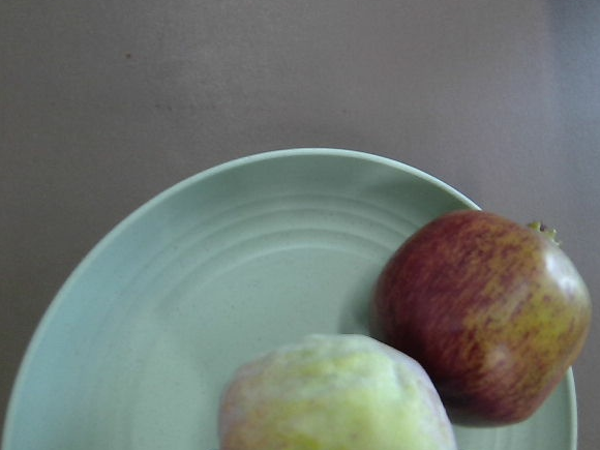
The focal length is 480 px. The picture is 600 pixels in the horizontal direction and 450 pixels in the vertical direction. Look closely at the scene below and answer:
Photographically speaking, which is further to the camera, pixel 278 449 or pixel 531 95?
pixel 531 95

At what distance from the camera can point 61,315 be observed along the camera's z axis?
0.168 m

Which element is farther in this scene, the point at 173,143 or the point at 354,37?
the point at 354,37

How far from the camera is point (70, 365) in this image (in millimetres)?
175

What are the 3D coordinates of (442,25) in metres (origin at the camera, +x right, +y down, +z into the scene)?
(0.073, -0.103, 0.245)

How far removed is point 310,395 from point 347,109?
0.473 feet

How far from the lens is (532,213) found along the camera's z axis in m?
0.250

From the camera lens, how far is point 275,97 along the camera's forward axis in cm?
22.2

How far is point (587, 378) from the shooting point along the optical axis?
0.250m

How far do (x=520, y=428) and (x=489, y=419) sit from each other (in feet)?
0.234

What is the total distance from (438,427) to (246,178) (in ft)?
0.367

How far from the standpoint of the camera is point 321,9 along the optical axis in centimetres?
23.0

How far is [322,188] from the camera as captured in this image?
0.208 m

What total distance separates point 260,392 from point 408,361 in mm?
46

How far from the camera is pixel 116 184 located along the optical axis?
0.665ft

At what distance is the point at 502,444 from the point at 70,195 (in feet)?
0.722

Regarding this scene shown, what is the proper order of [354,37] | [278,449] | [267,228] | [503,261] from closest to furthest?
[278,449]
[503,261]
[267,228]
[354,37]

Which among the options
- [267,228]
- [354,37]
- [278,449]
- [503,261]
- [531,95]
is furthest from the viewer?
[531,95]

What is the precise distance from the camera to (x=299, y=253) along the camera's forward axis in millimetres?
214

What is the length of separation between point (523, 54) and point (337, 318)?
0.174 metres

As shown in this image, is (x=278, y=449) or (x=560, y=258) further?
(x=560, y=258)

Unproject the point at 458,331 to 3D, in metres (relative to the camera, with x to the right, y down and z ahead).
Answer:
(0.052, 0.035, 0.159)

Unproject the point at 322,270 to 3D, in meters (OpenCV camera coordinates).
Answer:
(0.010, 0.021, 0.217)
